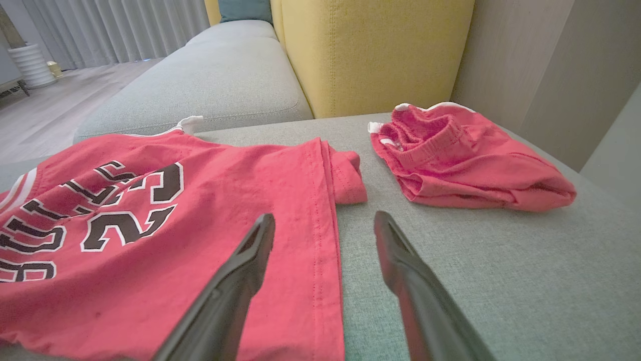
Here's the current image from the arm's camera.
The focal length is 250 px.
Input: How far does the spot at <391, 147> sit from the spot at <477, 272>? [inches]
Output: 5.9 in
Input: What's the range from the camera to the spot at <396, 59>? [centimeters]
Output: 48.1 cm
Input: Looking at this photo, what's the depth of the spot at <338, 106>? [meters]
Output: 0.538 m
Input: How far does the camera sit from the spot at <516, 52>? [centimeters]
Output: 41.7 cm
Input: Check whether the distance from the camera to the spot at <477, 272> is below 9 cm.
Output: no
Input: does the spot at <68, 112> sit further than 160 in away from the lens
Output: no
